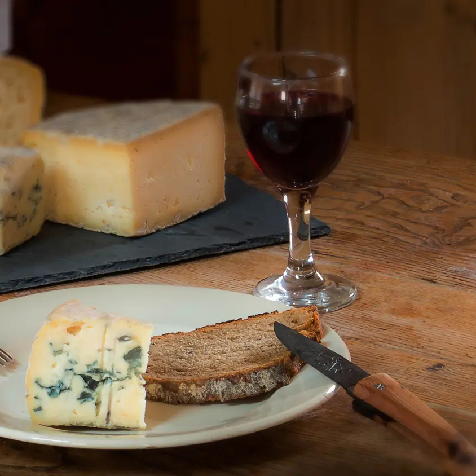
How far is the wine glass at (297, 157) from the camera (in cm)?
111.1
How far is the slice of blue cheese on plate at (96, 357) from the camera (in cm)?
97.0
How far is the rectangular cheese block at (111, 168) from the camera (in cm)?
128.7
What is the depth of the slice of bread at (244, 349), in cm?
100.8
